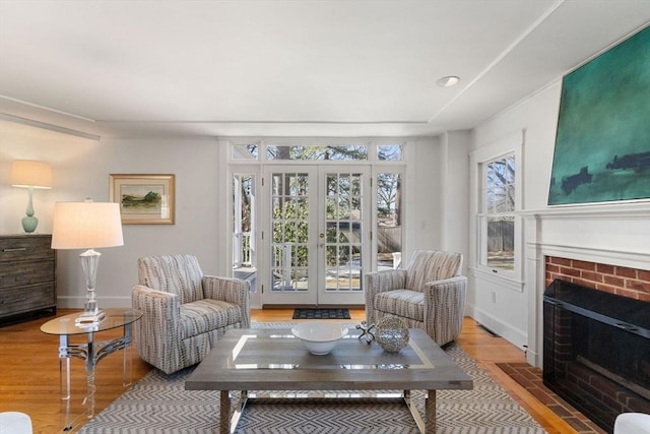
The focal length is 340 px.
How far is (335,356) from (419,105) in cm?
247

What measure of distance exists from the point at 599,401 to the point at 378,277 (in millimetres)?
1882

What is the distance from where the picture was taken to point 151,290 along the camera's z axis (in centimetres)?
270

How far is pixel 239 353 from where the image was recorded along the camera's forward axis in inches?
77.3

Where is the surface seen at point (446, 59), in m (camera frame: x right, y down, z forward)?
(0.85, -1.10, 2.38)

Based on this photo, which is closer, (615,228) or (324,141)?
(615,228)

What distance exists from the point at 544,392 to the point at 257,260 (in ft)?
11.0

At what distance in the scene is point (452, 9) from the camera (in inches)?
71.5

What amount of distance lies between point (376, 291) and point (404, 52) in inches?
85.7

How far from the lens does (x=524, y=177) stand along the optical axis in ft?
10.3

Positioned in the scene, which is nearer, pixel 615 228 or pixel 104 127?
pixel 615 228

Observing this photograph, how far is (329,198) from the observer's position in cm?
460

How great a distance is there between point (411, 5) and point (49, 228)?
4.99 m

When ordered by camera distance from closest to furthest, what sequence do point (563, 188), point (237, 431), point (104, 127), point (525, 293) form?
point (237, 431), point (563, 188), point (525, 293), point (104, 127)

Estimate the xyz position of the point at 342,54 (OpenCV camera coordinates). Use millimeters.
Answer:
(120, -1096, 2299)

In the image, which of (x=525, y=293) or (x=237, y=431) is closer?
(x=237, y=431)

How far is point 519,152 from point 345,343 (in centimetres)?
243

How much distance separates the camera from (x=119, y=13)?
1860mm

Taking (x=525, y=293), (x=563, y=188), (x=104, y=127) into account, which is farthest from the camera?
(x=104, y=127)

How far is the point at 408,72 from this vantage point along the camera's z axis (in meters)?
2.59

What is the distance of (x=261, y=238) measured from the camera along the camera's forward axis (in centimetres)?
457

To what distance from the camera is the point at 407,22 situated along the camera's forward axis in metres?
1.94

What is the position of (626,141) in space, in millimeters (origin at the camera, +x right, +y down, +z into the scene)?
(1818, -454, 2057)
